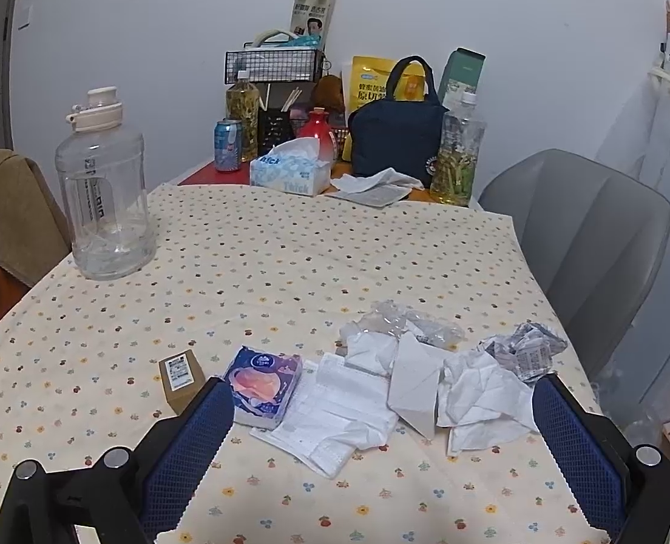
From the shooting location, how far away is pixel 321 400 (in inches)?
11.15

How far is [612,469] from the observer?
5.4 cm

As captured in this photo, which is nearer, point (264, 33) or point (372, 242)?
point (372, 242)

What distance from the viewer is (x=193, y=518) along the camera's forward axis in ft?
0.62

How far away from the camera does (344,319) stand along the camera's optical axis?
0.38m

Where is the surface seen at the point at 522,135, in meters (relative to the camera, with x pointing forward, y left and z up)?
(1.017, -0.583, 0.439)

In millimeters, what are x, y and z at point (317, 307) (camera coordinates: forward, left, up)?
(396, 19, -38)

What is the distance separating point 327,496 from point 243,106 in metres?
0.85

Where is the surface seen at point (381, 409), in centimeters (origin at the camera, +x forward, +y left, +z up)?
(26.9, -3.4, -10.5)

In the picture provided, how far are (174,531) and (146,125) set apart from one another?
126.1 cm

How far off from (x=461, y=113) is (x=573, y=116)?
639mm

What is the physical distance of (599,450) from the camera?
0.198 feet

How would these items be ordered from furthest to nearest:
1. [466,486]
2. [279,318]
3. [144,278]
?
[144,278], [279,318], [466,486]

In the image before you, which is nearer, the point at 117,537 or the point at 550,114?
the point at 117,537

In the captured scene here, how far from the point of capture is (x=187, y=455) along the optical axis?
0.08 metres

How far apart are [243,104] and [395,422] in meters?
0.81

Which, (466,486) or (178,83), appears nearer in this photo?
(466,486)

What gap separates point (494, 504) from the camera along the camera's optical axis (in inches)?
8.04

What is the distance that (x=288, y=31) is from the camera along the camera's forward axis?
2.930 ft

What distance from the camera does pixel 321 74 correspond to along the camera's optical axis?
98.1 centimetres

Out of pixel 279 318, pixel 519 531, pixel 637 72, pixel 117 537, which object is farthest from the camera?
pixel 637 72

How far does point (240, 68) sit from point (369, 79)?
35.5 cm

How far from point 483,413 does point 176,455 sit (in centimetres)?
23.2
